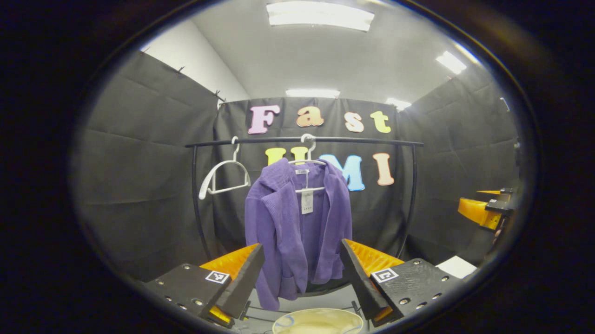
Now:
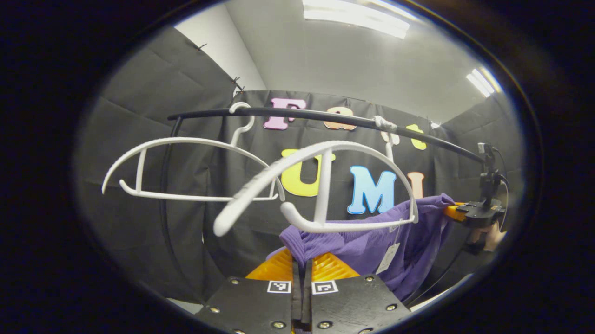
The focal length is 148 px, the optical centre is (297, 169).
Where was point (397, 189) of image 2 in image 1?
[364, 168]
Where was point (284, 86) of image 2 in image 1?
[262, 90]
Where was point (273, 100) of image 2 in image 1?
[252, 109]
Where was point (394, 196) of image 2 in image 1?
[361, 175]
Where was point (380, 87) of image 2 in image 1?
[351, 77]
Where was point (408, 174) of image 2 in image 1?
[373, 156]
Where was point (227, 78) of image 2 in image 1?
[209, 93]
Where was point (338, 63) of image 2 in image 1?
[307, 61]
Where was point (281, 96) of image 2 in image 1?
[258, 104]
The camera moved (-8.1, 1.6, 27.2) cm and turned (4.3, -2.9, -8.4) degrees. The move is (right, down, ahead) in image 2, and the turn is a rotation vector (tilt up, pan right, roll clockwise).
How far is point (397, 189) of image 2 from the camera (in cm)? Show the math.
Same point in image 1: (364, 168)
Lens distortion: too large to triangulate
Estimated depth: about 82.4 cm
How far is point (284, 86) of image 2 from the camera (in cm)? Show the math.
Same point in image 1: (262, 90)
Lens distortion: too large to triangulate
Estimated depth: about 227.4 cm
